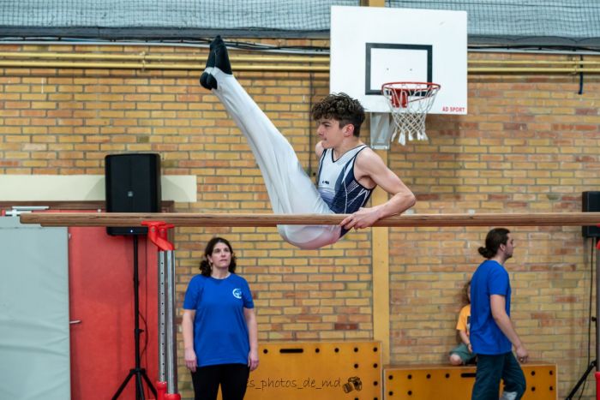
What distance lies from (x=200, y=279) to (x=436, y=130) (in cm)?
297

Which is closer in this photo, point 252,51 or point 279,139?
point 279,139

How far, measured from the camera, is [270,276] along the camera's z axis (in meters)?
7.16

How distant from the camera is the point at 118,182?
21.9 ft

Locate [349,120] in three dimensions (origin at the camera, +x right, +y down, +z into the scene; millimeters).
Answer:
(269, -435, 4266)

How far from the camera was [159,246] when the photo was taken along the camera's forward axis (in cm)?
421

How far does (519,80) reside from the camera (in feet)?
24.3

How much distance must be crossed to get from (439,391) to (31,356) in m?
3.56

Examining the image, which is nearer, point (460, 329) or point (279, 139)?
point (279, 139)

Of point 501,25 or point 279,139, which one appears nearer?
point 279,139

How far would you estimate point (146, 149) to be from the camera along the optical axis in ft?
23.4

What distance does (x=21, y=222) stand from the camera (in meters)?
4.20

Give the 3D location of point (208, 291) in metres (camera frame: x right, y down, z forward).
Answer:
(-0.63, 0.63, 5.40)

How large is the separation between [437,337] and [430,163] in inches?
64.1

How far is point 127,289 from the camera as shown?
278 inches

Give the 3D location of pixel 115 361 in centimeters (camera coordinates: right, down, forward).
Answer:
(-166, 146, 704)

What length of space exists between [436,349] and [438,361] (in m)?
0.11

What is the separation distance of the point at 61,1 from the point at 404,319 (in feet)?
14.2

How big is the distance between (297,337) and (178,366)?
1.12 m

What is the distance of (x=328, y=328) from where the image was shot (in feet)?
23.6

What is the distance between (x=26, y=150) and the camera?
7.05 metres
